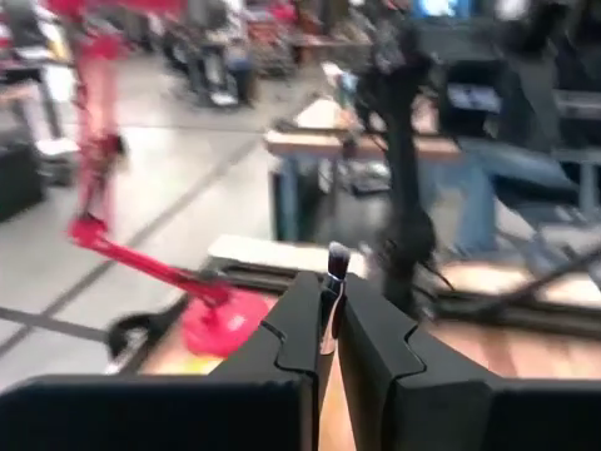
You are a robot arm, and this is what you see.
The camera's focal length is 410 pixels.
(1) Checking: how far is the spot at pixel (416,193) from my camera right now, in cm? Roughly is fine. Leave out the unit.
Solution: 64
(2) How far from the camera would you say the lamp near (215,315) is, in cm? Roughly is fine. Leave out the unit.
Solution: 64
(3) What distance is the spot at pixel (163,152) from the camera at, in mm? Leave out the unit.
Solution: 4248
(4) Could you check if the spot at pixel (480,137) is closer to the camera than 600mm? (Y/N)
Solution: Y
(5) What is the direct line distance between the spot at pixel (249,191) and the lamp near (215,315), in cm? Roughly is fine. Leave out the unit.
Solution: 272
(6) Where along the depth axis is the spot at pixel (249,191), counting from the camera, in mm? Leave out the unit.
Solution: 3316
